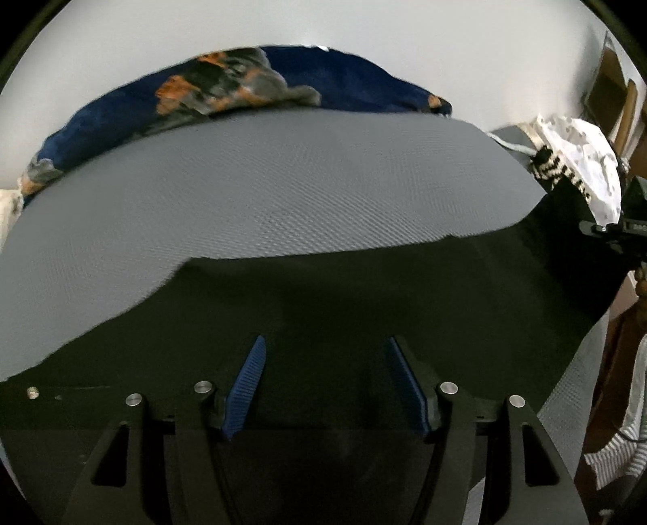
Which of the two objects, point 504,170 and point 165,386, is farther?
point 504,170

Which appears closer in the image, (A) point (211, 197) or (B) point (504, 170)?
(A) point (211, 197)

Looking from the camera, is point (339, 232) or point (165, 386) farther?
point (339, 232)

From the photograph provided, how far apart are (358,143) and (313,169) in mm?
105

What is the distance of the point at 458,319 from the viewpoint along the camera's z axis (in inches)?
7.17

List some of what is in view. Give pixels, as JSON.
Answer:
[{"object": "white patterned cloth", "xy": [582, 162]}]

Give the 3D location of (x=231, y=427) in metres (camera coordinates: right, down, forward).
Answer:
(-0.031, 0.051, 0.067)

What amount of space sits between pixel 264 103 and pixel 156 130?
0.199 metres

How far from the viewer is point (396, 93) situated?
0.411 metres

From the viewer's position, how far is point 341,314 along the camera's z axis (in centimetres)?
17.4

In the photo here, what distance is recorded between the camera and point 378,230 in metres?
0.239

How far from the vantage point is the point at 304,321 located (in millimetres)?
169

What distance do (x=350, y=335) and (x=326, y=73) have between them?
0.431 meters

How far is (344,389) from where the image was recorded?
0.469ft

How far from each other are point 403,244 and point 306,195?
0.111 meters

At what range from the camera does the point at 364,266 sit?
205 millimetres

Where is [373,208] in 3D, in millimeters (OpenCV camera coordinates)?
(53, -67, 254)

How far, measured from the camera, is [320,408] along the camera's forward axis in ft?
0.441
